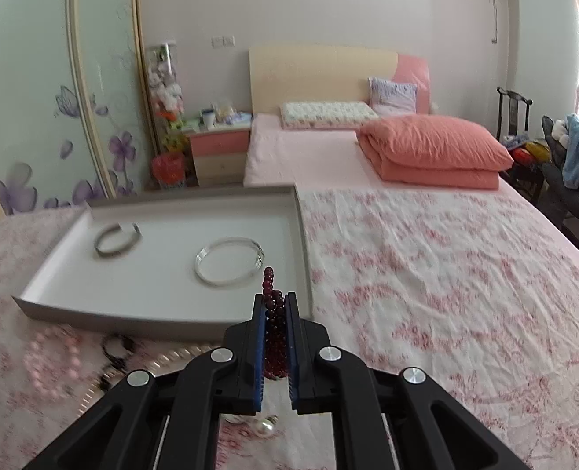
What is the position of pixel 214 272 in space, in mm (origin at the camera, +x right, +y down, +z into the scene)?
(-76, 39, 268)

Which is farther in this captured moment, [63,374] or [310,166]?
[310,166]

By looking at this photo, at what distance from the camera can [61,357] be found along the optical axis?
169mm

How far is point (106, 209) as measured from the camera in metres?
0.348

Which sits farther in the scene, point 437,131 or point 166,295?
point 437,131

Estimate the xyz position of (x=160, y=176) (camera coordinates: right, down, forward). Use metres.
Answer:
(-0.958, -0.434, 1.832)

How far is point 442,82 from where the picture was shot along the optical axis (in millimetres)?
1914

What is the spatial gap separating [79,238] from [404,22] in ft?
8.371

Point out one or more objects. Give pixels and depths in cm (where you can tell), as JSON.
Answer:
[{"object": "dark red bead bracelet", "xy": [275, 335]}, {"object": "silver bangle", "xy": [230, 261]}, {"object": "grey tray", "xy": [302, 256]}, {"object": "open cuff bracelet", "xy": [118, 242]}, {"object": "floral bedspread", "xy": [452, 282], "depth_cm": 24.7}]

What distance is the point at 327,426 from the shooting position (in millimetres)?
149

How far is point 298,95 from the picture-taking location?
6.342 ft

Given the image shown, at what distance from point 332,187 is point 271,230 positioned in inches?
31.45

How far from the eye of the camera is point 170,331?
0.187m

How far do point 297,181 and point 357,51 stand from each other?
57.76 inches

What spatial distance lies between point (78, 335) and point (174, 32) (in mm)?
2317

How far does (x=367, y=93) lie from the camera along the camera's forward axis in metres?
1.932

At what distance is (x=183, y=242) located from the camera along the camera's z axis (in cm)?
30.6
